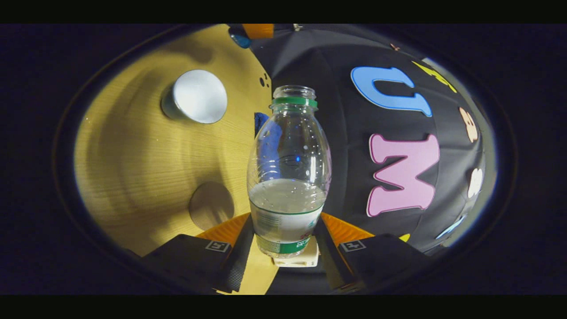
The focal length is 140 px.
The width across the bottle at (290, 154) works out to 2.5 inches.
